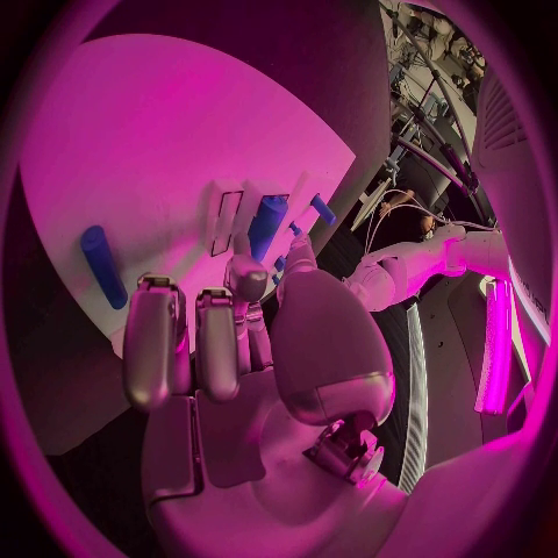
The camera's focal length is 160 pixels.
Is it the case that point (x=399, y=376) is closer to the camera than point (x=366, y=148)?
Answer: No
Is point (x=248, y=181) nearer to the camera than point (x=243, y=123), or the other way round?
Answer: Looks like point (x=243, y=123).
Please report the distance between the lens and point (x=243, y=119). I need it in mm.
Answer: Close to 80 mm.
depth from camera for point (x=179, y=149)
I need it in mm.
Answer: Looks like 66 mm.
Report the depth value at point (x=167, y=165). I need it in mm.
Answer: The camera is 67 mm from point (x=167, y=165).
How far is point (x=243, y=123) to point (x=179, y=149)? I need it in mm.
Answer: It comes to 43 mm.
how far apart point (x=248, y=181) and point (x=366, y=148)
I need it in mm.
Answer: I get 309 mm.
